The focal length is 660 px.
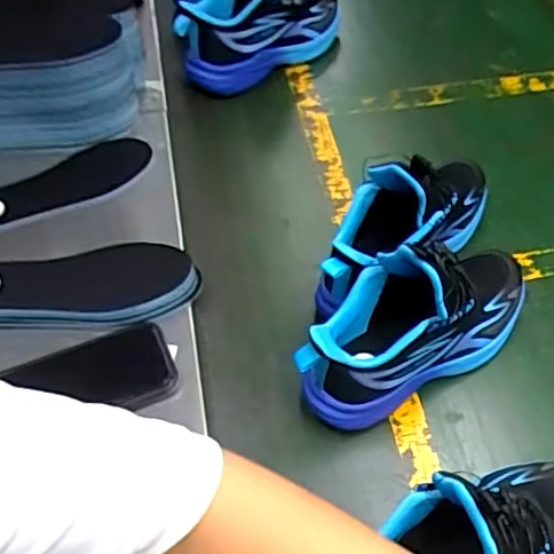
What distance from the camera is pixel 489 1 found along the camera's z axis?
101.2 centimetres

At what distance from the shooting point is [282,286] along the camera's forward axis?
0.68m

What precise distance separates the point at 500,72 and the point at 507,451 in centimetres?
56.8

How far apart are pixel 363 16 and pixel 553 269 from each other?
1.725ft

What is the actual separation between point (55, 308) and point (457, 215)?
1.291ft

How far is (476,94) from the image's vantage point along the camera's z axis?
87.1 cm

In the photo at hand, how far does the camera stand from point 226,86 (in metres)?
0.88

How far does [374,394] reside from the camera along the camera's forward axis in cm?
54.8

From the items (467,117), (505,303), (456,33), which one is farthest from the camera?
(456,33)

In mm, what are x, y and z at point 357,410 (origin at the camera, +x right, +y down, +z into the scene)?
(70, 115, 554)

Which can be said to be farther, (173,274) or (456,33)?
(456,33)

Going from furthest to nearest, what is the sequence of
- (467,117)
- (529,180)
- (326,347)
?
(467,117), (529,180), (326,347)

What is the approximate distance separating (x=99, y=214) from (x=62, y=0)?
27.9 cm

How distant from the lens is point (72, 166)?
0.80m

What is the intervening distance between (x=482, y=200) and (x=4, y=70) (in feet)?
1.64

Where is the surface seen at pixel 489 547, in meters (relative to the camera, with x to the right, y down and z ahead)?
(0.130, 0.166, 0.377)

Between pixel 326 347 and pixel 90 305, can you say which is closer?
pixel 326 347

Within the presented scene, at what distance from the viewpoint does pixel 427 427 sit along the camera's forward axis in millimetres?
579

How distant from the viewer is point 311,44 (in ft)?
3.00

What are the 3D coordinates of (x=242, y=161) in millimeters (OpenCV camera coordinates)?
(-38, -135, 817)

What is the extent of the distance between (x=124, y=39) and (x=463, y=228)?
1.390 ft

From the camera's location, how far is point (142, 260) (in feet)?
2.15

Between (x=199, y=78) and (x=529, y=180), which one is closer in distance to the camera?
(x=529, y=180)
